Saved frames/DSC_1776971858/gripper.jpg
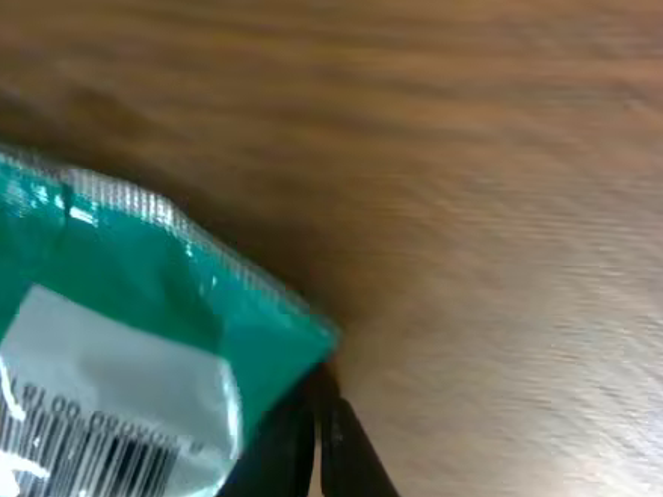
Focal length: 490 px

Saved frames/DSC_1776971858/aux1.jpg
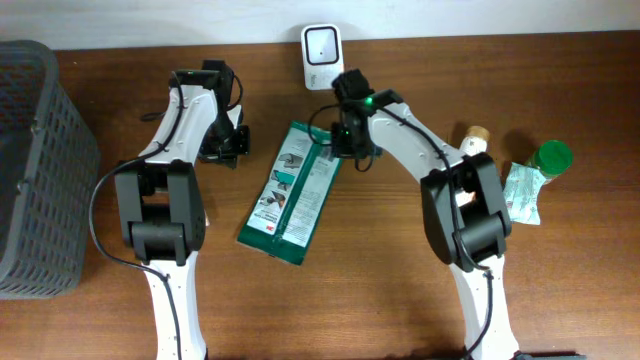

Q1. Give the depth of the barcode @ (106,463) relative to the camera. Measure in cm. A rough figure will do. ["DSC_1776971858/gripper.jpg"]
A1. 9 cm.

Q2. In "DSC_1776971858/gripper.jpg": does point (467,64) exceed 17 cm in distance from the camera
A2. No.

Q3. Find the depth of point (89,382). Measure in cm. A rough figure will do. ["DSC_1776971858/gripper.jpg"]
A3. 9 cm.

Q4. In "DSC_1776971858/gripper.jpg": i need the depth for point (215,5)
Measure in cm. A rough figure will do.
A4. 9 cm.

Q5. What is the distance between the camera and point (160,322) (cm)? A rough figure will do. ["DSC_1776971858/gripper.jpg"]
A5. 9 cm.

